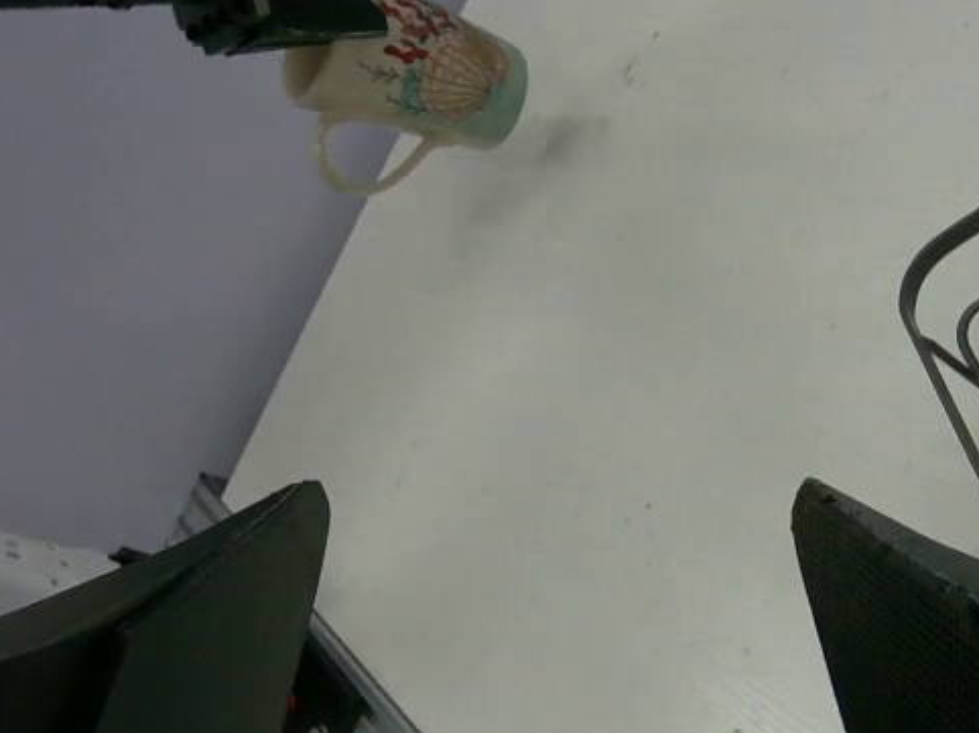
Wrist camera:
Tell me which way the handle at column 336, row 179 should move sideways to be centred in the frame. right
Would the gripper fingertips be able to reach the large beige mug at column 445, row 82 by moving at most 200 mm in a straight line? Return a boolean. false
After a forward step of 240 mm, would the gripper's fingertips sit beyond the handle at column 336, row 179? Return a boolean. false
